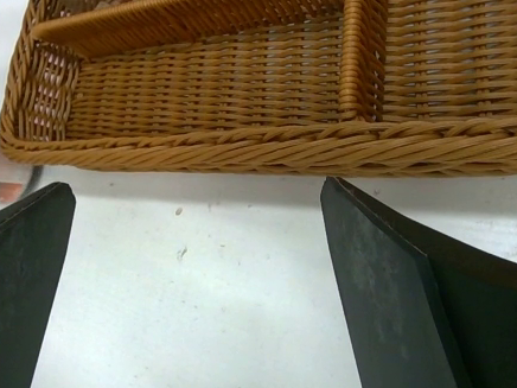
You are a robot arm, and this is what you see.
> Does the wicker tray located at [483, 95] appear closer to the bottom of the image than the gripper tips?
No.
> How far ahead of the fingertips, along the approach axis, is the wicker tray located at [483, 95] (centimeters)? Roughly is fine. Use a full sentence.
The gripper's remaining advance to be level with the wicker tray located at [483, 95] is 7 centimeters.
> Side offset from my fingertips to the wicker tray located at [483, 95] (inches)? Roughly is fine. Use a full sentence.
The left-right offset of the wicker tray located at [483, 95] with respect to the end effector is 5 inches to the right.
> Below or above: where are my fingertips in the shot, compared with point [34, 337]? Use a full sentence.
The fingertips appear above point [34, 337] in the shot.
